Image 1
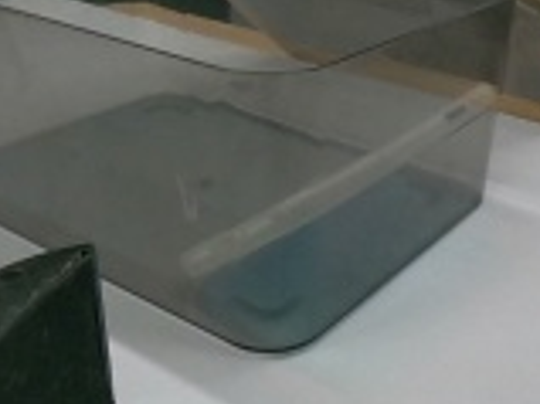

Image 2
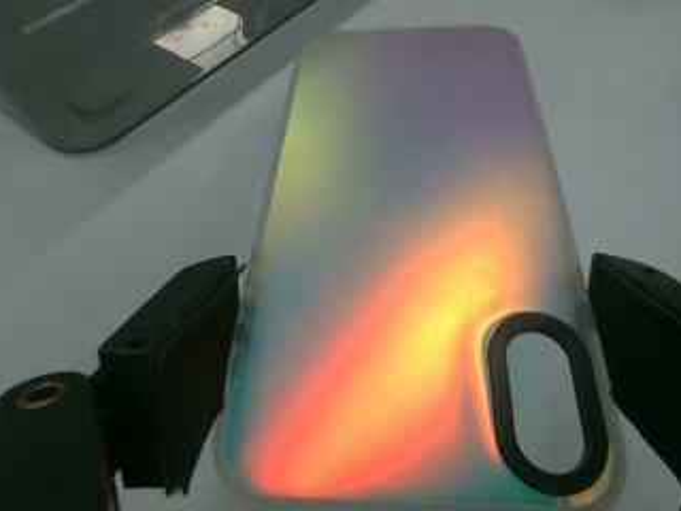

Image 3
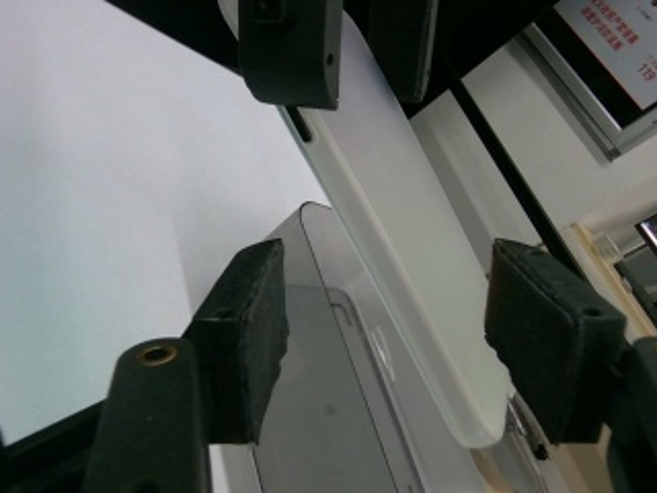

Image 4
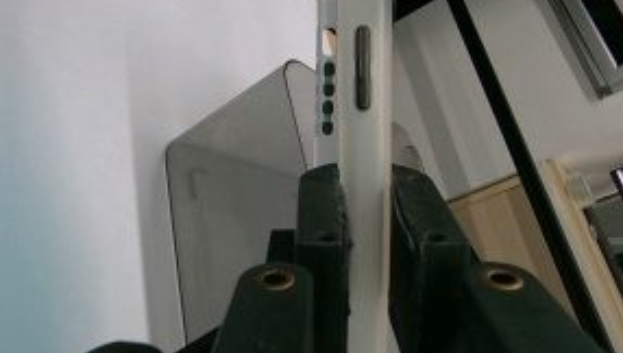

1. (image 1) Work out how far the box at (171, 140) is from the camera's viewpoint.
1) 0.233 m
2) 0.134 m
1) 0.233 m
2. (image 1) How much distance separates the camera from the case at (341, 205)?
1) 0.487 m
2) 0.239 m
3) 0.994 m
2) 0.239 m
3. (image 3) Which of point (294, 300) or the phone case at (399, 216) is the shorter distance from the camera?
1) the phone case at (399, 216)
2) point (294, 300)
1) the phone case at (399, 216)
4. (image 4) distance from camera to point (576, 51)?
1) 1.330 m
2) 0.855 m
1) 1.330 m
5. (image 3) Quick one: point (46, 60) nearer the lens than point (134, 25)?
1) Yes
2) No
1) Yes
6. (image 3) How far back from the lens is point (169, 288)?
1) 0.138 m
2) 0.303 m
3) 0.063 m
2) 0.303 m
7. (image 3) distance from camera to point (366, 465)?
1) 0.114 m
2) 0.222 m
2) 0.222 m
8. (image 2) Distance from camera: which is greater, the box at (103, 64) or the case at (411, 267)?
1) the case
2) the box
2) the box
